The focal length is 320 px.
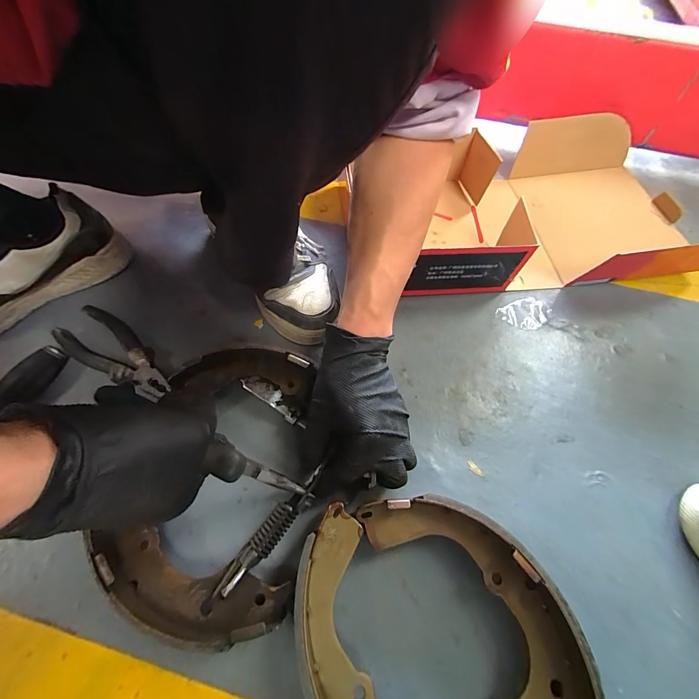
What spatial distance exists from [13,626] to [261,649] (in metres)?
0.217

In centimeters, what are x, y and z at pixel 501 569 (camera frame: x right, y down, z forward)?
(13.6, 19.6, 28.4)

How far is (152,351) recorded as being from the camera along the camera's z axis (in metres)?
0.404

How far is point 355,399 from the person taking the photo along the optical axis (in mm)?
282

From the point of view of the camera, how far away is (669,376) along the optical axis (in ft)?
1.368

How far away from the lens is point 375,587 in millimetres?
300

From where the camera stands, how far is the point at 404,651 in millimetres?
279

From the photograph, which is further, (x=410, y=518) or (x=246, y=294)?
(x=246, y=294)

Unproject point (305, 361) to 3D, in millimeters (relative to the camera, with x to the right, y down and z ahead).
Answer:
(-47, 13, 340)

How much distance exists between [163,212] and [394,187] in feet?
1.461

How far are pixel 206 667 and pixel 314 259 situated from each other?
0.420 m

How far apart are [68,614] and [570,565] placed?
46.4 cm

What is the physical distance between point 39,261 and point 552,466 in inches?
25.16

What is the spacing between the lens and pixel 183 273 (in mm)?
466

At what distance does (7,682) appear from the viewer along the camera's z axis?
25.7 cm

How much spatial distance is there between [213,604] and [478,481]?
27.3 centimetres

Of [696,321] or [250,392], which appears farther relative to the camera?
[696,321]

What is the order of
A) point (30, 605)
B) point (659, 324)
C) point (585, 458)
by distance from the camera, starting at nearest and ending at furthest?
point (30, 605), point (585, 458), point (659, 324)

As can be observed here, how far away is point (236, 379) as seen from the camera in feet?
1.197

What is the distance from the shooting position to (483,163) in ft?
1.655

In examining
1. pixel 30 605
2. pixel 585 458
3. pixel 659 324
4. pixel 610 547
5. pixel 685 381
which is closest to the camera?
pixel 30 605

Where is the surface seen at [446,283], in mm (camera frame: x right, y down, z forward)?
(159, -108, 519)

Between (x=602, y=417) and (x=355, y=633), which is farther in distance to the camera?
(x=602, y=417)
